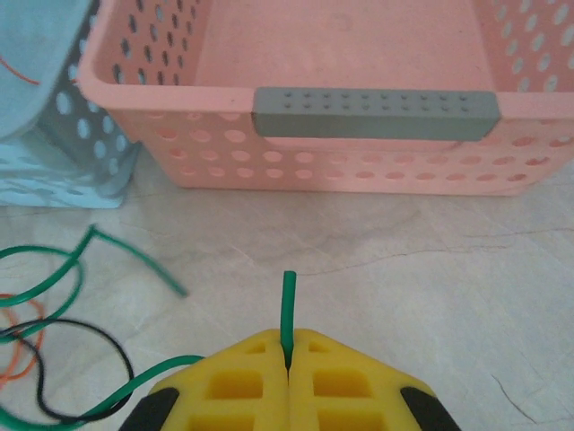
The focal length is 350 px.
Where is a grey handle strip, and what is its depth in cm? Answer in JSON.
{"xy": [285, 112], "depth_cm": 11.5}
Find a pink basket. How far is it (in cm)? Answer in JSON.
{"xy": [180, 69], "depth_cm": 20.8}
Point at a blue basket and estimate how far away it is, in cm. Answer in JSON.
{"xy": [66, 156], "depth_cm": 14.3}
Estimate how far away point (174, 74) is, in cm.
20.2
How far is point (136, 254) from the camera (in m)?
0.184
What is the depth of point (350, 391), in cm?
7.3
